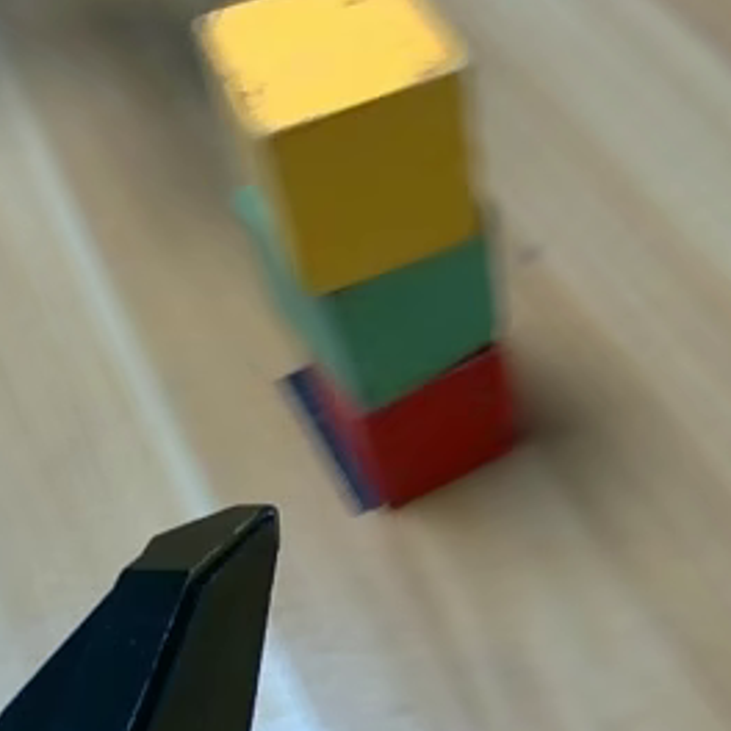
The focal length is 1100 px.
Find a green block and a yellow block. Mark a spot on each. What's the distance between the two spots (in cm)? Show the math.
Green block: at (391, 330), depth ≈ 23.0 cm
Yellow block: at (336, 67), depth ≈ 19.3 cm
Gap in the image plane ≈ 4.2 cm
Depth gap = 23.0 - 19.3 = 3.7 cm
Distance = sqrt(gap in the image plane^2 + depth gap^2) = sqrt(4.2^2 + 3.7^2) = 5.6 cm
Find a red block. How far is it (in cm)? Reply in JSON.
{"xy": [430, 438], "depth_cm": 26.3}
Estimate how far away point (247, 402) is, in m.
0.300
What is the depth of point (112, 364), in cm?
31.1
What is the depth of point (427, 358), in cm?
24.2
